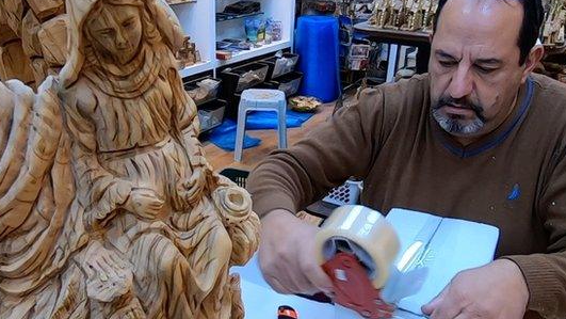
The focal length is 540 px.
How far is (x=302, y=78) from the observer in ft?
20.8

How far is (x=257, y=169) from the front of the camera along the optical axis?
1667 mm

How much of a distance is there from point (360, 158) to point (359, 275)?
0.91 metres

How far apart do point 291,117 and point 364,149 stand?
3.87 metres

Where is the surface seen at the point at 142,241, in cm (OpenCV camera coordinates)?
(-23, 14, 88)

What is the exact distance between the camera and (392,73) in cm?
578

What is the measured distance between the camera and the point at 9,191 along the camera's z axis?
2.66 feet

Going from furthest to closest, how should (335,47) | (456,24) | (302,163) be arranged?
(335,47) > (302,163) > (456,24)

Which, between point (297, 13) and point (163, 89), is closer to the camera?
point (163, 89)

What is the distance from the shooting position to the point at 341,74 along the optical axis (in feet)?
22.0

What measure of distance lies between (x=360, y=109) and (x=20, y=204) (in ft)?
3.84

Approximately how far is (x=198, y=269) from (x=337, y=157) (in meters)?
0.88

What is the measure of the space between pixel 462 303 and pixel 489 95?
65cm

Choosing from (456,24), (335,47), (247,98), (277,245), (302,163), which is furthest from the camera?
(335,47)

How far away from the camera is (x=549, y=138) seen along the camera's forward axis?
5.03ft

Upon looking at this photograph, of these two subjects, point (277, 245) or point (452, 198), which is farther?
point (452, 198)

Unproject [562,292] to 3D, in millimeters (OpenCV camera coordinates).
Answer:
(606, 292, 1196)

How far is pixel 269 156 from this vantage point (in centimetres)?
175

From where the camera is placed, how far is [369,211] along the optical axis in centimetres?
84

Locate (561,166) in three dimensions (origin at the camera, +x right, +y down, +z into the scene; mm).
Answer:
(739, 24, 1494)

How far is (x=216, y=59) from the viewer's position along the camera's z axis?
516 centimetres

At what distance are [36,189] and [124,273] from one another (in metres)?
0.19

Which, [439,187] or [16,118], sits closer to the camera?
[16,118]
